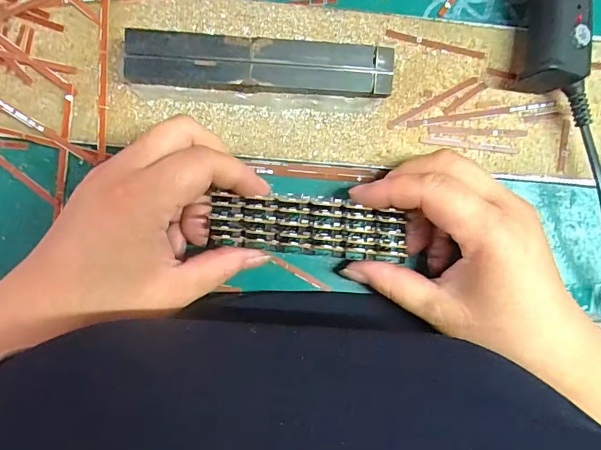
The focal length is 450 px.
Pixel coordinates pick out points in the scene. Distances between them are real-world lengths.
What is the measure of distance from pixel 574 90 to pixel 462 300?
0.137 metres

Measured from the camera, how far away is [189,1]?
0.251 metres

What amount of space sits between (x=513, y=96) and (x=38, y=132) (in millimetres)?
270

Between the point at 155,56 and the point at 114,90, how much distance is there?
3.5 centimetres

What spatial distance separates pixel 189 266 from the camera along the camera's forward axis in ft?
0.738

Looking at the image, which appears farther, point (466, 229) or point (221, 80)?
point (221, 80)

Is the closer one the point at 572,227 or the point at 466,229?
the point at 466,229

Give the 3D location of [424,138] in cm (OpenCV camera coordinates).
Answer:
(7.2, -5.0, 26.0)

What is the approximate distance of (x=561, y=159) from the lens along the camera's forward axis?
0.266m

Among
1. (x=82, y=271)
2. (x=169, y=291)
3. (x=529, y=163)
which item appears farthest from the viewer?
(x=529, y=163)

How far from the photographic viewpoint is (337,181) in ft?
0.869

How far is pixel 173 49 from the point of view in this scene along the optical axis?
0.232m

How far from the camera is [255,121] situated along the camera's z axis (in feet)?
0.834

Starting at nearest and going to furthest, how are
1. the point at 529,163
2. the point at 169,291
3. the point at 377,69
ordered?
the point at 169,291 < the point at 377,69 < the point at 529,163

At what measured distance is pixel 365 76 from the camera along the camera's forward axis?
23.7 centimetres

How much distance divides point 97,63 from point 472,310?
237 millimetres

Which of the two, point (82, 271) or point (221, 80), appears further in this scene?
point (221, 80)

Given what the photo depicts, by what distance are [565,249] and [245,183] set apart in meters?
0.204

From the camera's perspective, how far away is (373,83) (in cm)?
23.8

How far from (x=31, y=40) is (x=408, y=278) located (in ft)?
0.792

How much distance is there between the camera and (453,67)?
26.1 cm

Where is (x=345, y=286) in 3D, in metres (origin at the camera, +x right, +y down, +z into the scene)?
(0.027, 0.037, 0.265)

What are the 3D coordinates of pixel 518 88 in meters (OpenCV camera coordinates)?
(0.129, -0.081, 0.263)
